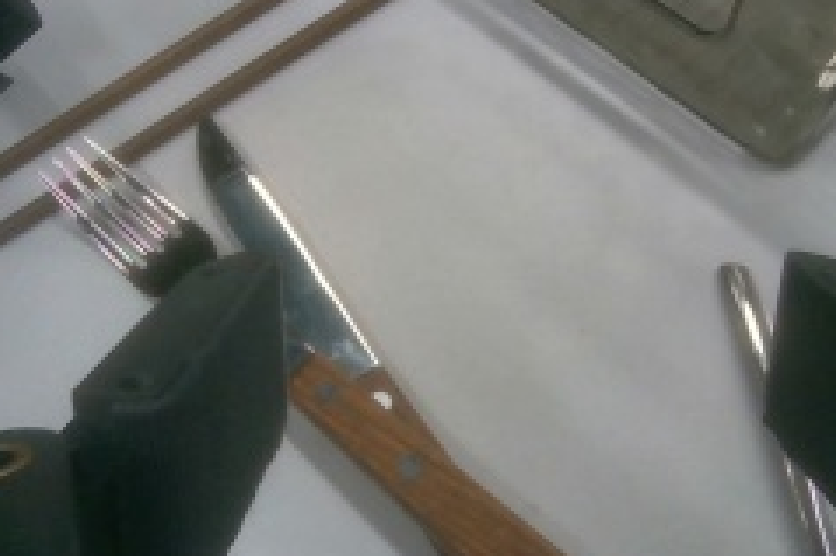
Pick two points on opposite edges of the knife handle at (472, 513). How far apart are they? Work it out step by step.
Actual size ~ 1.4 cm
Edge pixels: (444, 548), (488, 494)
Apparent size = sqrt((488 - 444)**2 + (548 - 494)**2) = 70 px
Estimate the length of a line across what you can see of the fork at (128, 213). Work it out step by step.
Actual size ~ 2.4 cm
Edge pixels: (96, 246), (153, 189)
Apparent size = sqrt((153 - 96)**2 + (246 - 189)**2) = 81 px
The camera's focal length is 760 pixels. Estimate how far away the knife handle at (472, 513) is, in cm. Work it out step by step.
Depth = focal length * actual size / apparent size = 760 * 1.4 / 70 = 15.2 cm
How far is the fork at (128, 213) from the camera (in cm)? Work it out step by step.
Depth = focal length * actual size / apparent size = 760 * 2.4 / 81 = 22.5 cm
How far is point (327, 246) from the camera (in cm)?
22.4
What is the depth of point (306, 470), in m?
0.188
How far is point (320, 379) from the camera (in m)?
0.180
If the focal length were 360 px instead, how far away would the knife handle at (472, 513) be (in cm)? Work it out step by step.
Depth = focal length * actual size / apparent size = 360 * 1.4 / 70 = 7.2 cm
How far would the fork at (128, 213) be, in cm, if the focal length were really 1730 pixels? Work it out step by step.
Depth = focal length * actual size / apparent size = 1730 * 2.4 / 81 = 51.3 cm
